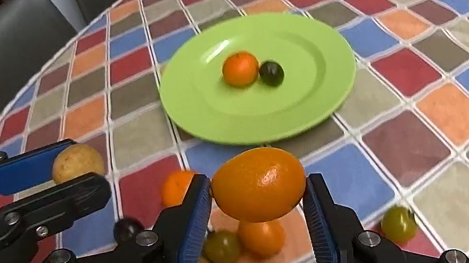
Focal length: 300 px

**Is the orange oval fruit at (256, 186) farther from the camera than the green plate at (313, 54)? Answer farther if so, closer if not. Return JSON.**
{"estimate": "closer"}

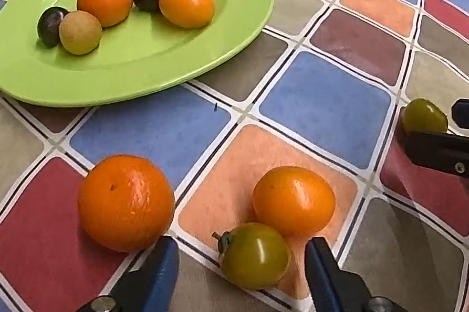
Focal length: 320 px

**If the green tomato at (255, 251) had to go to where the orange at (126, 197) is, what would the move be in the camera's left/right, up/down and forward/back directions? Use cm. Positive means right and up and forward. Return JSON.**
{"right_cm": -4.7, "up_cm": 2.0, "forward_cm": -0.3}

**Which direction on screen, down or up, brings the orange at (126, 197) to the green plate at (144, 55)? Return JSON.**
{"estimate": "up"}

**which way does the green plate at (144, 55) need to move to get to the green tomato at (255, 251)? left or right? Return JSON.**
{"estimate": "right"}

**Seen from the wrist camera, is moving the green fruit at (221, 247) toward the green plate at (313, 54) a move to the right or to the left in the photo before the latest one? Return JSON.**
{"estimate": "right"}

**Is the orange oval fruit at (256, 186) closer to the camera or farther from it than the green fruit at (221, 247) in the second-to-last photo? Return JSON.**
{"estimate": "closer"}

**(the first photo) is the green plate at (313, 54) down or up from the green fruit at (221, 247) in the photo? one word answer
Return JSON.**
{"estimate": "up"}

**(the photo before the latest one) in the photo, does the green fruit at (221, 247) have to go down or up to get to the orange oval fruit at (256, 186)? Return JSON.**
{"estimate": "up"}

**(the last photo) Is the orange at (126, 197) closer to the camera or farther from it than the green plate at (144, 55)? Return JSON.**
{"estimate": "closer"}

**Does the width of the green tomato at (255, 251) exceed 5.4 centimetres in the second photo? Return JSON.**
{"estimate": false}

